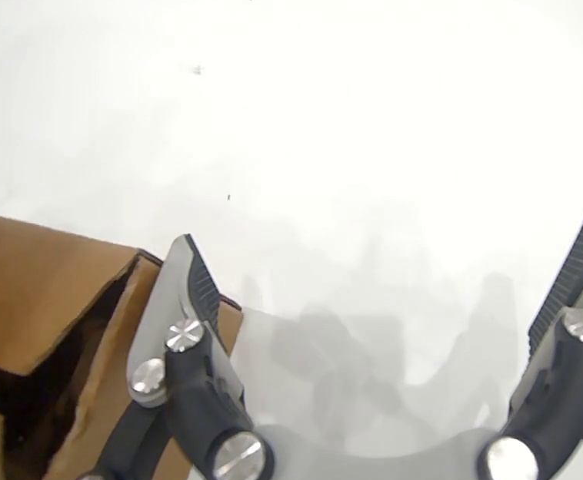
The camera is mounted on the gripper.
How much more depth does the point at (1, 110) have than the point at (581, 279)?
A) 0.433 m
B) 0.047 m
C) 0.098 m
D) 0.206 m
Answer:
D) 0.206 m
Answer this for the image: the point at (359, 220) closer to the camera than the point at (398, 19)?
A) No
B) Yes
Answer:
B) Yes
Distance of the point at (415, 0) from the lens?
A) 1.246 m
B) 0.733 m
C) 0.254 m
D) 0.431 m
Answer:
C) 0.254 m
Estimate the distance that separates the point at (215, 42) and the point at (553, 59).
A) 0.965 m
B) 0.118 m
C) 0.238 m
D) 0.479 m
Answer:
C) 0.238 m
